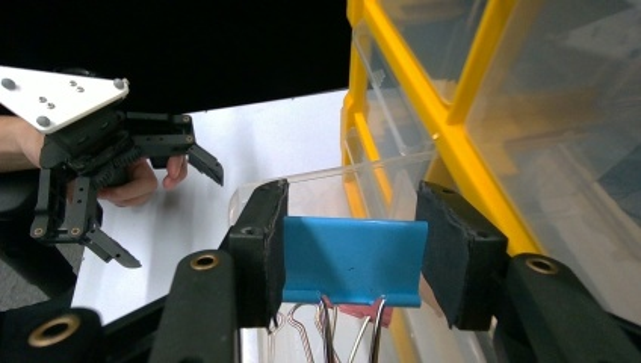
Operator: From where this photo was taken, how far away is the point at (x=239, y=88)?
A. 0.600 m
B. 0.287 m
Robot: A
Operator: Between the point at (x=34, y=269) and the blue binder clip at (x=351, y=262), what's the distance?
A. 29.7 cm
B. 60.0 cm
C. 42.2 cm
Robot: B
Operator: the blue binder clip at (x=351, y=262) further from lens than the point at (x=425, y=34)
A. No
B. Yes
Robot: A
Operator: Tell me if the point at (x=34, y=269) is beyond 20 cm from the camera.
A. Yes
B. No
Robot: A
